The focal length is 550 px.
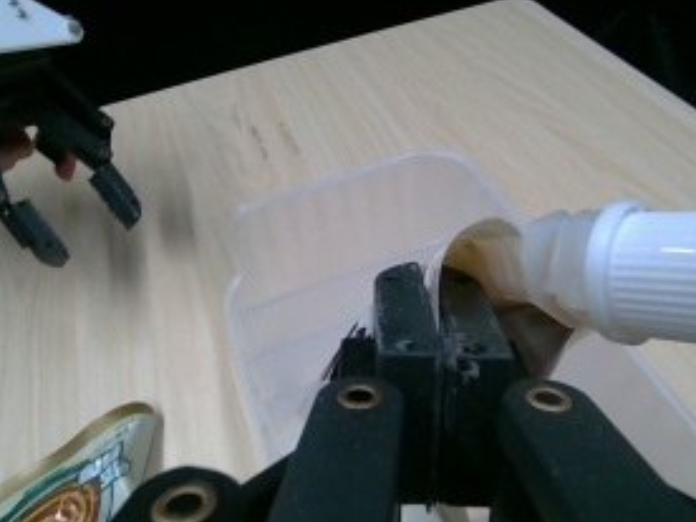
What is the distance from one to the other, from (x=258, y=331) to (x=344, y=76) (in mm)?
339

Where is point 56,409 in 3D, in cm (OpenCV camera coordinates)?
(-16.7, 8.5, 31.8)

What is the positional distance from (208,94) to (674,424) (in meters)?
0.479

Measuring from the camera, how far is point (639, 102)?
449 millimetres

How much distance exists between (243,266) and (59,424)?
140 mm

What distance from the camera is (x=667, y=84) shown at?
1323mm

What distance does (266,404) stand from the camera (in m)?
0.244

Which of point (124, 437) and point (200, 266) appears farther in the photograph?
point (200, 266)

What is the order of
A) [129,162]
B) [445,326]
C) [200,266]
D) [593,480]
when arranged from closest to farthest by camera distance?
[593,480], [445,326], [200,266], [129,162]

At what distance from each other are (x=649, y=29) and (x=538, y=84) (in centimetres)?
107.0

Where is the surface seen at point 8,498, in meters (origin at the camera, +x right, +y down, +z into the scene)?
(-0.171, 0.120, 0.280)

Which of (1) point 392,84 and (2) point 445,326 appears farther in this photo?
(1) point 392,84

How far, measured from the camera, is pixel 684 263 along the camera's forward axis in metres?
0.073

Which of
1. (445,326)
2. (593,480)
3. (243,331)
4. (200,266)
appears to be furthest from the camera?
(200,266)

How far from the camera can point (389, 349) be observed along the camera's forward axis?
0.078 metres

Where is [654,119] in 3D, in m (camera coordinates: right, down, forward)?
(0.246, -0.114, 0.431)

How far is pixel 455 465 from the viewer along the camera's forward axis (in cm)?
7.7

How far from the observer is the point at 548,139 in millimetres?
428

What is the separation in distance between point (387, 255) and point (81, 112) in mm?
212

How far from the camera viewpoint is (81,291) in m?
0.378

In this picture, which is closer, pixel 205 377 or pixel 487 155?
pixel 205 377

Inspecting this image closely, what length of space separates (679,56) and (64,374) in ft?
4.866

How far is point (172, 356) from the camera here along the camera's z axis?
332mm
